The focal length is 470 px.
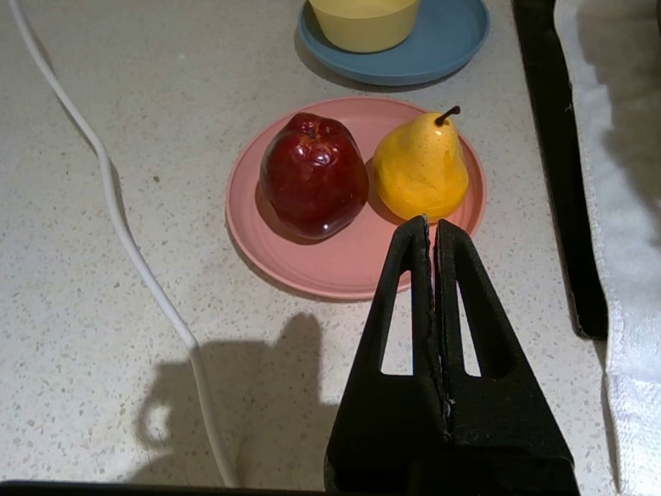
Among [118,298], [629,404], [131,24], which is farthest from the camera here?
[131,24]

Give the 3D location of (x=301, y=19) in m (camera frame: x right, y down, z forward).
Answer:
(-0.028, -0.237, 0.496)

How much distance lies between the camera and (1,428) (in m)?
0.312

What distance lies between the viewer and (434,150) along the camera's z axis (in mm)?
303

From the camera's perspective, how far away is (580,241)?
0.347m

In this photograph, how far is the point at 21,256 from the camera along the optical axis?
1.263 feet

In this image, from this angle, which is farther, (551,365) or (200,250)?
(200,250)

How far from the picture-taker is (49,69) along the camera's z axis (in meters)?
0.513

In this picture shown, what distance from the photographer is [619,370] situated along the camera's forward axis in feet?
0.930

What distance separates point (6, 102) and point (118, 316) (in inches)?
11.26

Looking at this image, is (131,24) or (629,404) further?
(131,24)

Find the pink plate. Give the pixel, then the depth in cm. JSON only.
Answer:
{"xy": [349, 257], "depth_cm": 34.8}

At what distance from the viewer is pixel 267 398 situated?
0.304 metres

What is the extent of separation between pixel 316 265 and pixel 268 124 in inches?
5.48

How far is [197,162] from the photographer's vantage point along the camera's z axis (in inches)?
16.74

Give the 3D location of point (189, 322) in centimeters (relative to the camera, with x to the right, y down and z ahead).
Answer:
(-9.7, 5.2, 33.9)

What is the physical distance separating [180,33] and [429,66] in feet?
0.908

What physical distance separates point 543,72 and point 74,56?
1.605 ft
